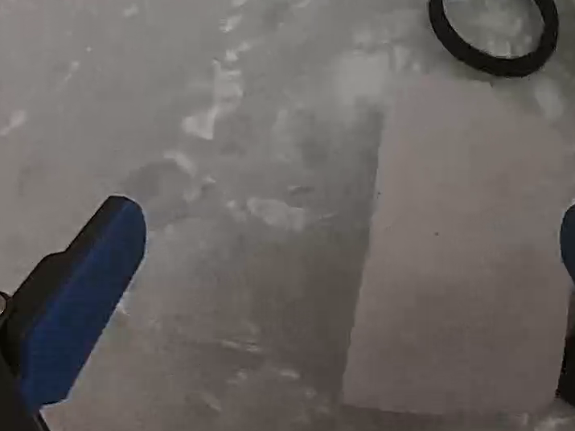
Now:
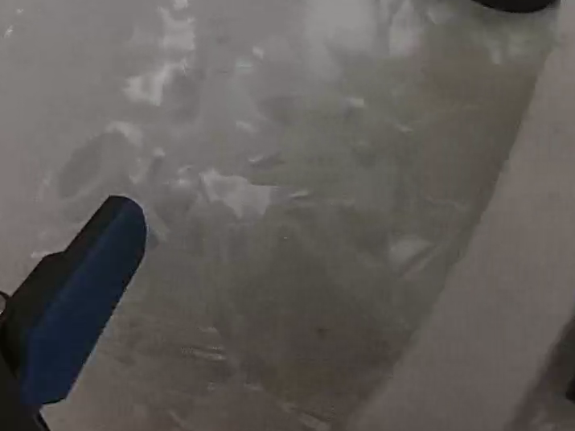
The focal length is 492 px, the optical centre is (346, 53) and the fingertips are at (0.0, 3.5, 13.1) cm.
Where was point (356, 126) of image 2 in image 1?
[374, 164]
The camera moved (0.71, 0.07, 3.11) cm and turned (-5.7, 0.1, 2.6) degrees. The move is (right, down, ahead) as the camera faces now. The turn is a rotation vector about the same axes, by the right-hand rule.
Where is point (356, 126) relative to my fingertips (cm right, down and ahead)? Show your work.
In image 1: (374, 164)
Lens distortion: small
With the camera's turn undone = (374, 164) rotated by (5.7, -0.1, -2.6) degrees = (376, 112)
Shift in x = 376 - 356 = 20 px
Pixels from centre = 376 - 346 = 30 px
Depth = (focal length × move right - pixels from centre × move ahead) / shift = (492 × 0.71 - 30 × 3.11) / 20 = (349.32 - 93.3) / 20 = 256.02 / 20 = 12.8 cm
Right of the camera = (x - centre x) × depth / focal length = (356 - 346) × 12.8 / 492 = 0.3 cm
Down from the camera = (y - centre y) × depth / focal length = (126 - 53) × 12.8 / 492 = 1.9 cm
From the fingertips = (right, down, depth) - fingertips = (0.3, 1.9, 12.8) - (0.0, 3.5, 13.1) = (0.3, -1.6, -0.3) cm
Is that point where the fingertips would close? maybe
